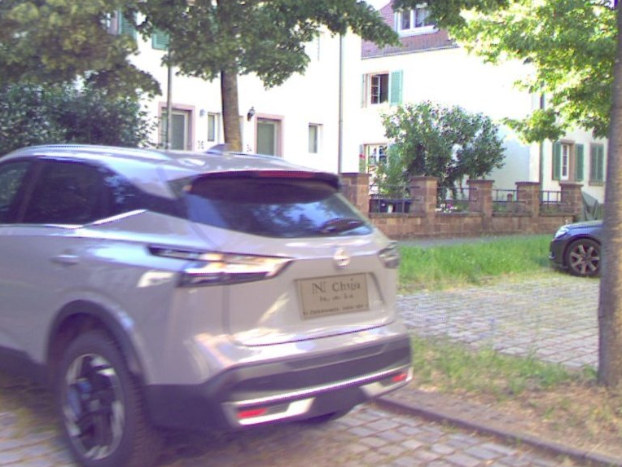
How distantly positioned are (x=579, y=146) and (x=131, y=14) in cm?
2563

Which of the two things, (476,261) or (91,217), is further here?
(476,261)

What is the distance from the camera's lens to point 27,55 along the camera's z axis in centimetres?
883

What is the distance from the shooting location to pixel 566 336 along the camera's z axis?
337 inches

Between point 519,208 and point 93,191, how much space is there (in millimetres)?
23699

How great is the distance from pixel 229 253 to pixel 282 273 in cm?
28

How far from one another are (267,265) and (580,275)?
11.5m

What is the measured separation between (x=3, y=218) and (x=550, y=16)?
1802cm

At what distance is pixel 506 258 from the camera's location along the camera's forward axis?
1450 centimetres

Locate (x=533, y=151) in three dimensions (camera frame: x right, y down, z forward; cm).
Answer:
(744, -275, 2968)

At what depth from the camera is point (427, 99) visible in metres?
32.0

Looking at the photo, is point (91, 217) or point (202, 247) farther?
point (91, 217)

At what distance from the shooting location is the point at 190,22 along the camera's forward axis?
9346mm

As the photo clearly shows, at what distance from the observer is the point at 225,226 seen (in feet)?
12.2

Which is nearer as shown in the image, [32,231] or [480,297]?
[32,231]

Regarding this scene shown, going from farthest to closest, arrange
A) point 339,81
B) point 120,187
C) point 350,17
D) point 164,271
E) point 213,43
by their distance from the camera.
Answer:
point 339,81
point 350,17
point 213,43
point 120,187
point 164,271

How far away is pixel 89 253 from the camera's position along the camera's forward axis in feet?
12.9

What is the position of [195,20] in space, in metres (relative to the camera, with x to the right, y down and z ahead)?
(-1.37, -2.43, 9.42)

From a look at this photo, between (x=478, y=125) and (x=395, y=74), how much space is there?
5.05 meters

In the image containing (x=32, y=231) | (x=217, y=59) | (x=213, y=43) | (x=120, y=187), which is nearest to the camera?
(x=120, y=187)

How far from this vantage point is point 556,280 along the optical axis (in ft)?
43.3

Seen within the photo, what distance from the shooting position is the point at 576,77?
20.4 metres

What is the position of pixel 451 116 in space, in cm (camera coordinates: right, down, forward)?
(463, -386, 2888)
